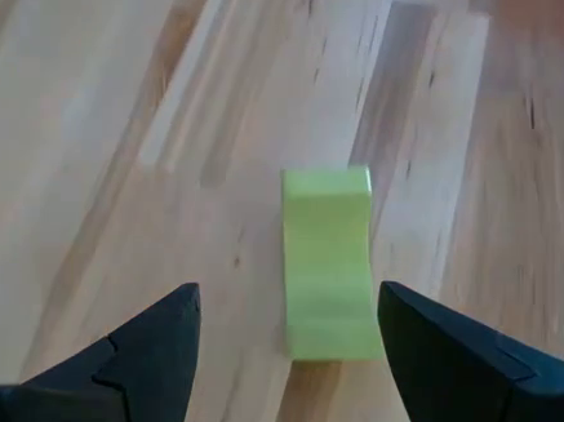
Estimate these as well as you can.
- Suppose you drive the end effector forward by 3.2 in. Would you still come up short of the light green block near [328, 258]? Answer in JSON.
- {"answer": false}
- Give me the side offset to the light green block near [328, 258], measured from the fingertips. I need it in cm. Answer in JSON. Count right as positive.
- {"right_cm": 1.5}
